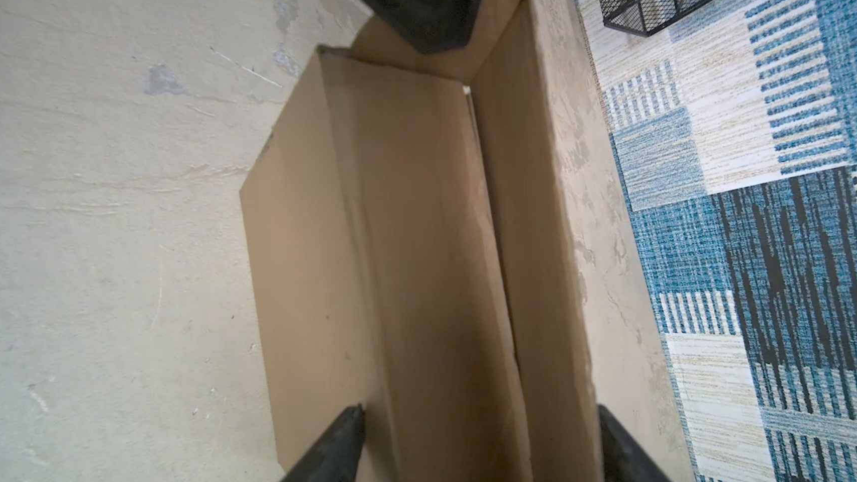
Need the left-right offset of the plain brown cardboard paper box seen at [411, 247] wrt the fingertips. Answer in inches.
Left: 0.6 in

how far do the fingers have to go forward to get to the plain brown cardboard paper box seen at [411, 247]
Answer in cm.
2.1 cm

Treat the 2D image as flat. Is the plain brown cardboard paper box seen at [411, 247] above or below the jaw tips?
Above

